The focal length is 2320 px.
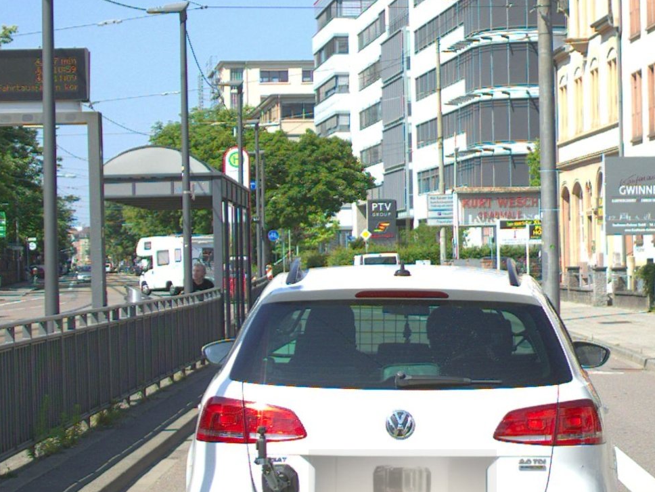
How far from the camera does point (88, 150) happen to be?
1874 centimetres

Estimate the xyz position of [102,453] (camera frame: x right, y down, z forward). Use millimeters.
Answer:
(-1590, 1455, 16458)

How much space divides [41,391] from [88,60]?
6.19m

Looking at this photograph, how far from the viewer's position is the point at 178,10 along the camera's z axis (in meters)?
30.5

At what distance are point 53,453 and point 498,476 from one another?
330 inches

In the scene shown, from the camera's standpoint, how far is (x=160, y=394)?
22637mm

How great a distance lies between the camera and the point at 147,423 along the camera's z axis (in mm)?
19301

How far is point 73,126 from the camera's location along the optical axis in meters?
18.7

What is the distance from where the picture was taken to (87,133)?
61.5 ft

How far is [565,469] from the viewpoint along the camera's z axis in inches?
324

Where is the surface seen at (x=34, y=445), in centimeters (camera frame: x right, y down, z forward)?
(-194, 131, 1541)

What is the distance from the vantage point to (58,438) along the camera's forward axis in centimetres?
1636

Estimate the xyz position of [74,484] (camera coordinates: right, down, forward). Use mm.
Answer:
(-1544, 1452, 14241)

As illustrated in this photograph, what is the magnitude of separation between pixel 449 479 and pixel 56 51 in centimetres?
1363

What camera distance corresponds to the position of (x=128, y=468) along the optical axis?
15.4 metres
